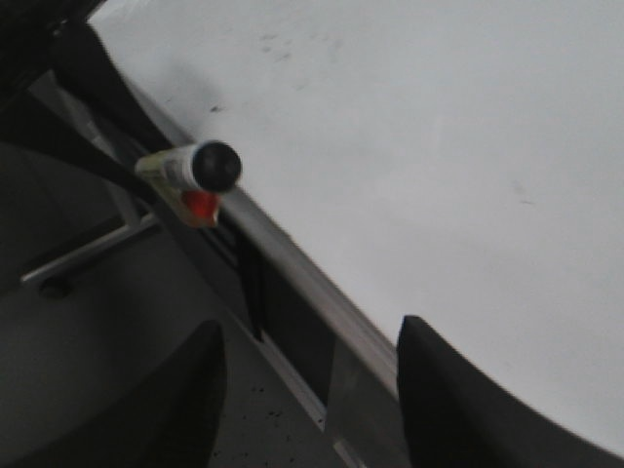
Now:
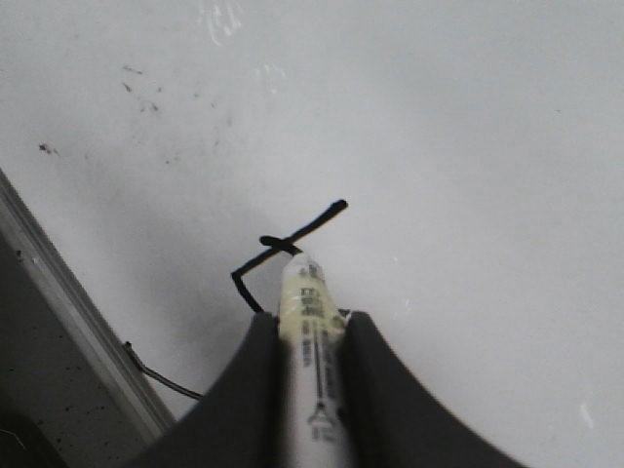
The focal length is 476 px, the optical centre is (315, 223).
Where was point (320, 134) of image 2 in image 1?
[407, 30]
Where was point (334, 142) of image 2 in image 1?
[419, 31]
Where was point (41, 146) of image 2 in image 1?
[212, 109]
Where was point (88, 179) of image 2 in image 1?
[246, 119]
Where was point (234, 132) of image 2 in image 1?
[344, 50]
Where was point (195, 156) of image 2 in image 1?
[318, 77]
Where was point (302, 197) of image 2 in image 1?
[399, 79]
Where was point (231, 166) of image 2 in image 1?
[345, 75]
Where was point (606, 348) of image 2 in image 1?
out of view
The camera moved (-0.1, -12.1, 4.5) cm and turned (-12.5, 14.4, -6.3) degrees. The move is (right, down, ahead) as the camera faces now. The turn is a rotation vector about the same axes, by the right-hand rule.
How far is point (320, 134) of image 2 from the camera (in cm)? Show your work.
Match in image 1: (407, 30)
Lens distortion: small
With the camera's turn undone = (407, 30) rotated by (12.5, -14.4, 6.3) degrees = (318, -92)
Shift in y = -92 - 134 = -226 px
Pixels from centre = -92 - 223 = -315 px
Depth = (focal length * move down - pixels from centre * move ahead) / shift = (476 * (-12.1) - (-315) * 4.5) / (-226) = (-5759.6 - (-1417.5)) / (-226) = -4342.1 / (-226) = 19.2 cm
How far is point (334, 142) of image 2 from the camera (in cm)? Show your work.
Match in image 1: (419, 31)
Lens distortion: small
With the camera's turn undone = (419, 31) rotated by (12.5, -14.4, 6.3) degrees = (331, -88)
Shift in y = -88 - 142 = -230 px
Pixels from centre = -88 - 223 = -311 px
Depth = (focal length * move down - pixels from centre * move ahead) / shift = (476 * (-12.1) - (-311) * 4.5) / (-230) = (-5759.6 - (-1399.5)) / (-230) = -4360.1 / (-230) = 19.0 cm
